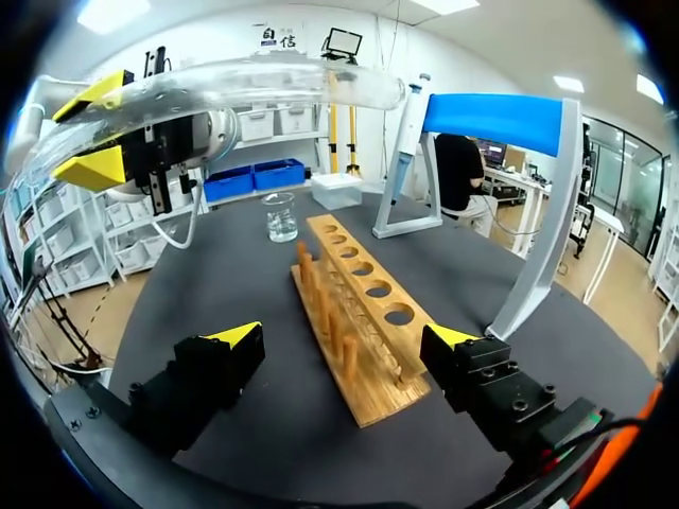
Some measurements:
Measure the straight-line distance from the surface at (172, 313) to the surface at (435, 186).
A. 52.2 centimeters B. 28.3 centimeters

A. 52.2 centimeters

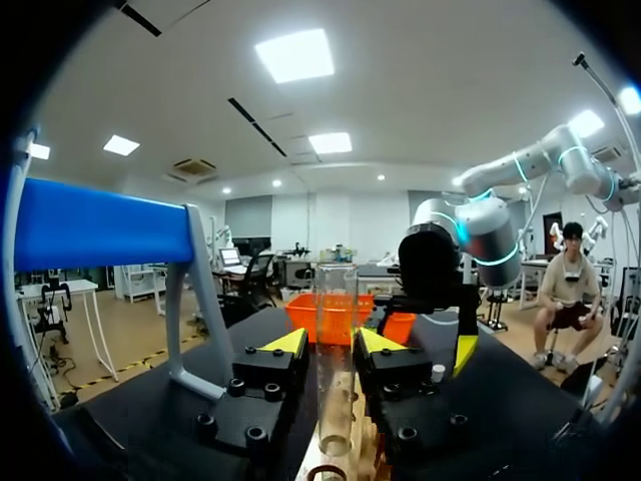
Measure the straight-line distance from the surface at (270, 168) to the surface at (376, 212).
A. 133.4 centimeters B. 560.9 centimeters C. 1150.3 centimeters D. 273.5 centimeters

D. 273.5 centimeters

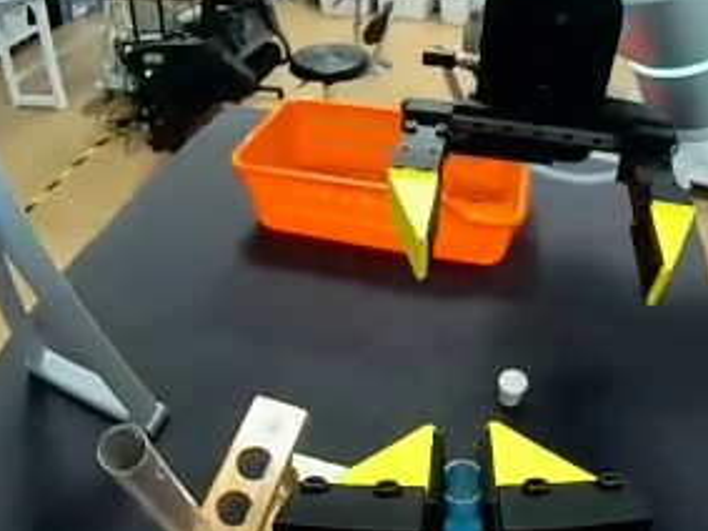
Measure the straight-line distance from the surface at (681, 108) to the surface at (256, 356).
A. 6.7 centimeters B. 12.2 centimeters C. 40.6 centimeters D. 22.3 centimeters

C. 40.6 centimeters

